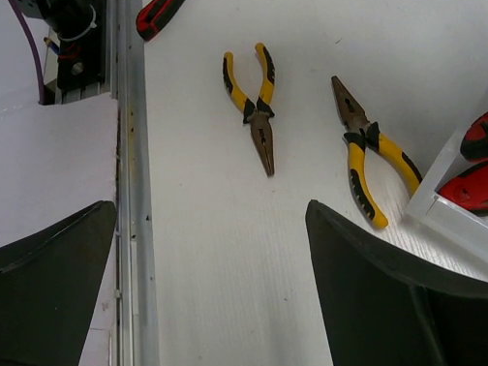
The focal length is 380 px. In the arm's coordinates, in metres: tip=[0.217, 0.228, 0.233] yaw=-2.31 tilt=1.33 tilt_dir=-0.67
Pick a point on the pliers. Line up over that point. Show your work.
Pliers: pixel (362, 132)
Going straight down, the gripper lands at: (284, 286)
Error right in the picture ≈ 0.085 m
Error up in the picture ≈ 0.138 m
Picture right, in the arm's axes = (cos(yaw), sin(yaw)) = (cos(-2.31), sin(-2.31)) = (-0.674, -0.739)
Picture up, in the arm's axes = (-sin(yaw), cos(yaw)) = (0.739, -0.674)
Move = error right × picture right + error up × picture up = 0.085 × (-0.674, -0.739) + 0.138 × (0.739, -0.674) = (0.045, -0.156) m
Goal = tip + move = (0.217, 0.228) + (0.045, -0.156) = (0.262, 0.072) m
Length of the move = √(0.045² + (-0.156)²) = 0.162 m
Lined up before moving (within 0.02 m)? 0.162 ≥ 0.02, so no
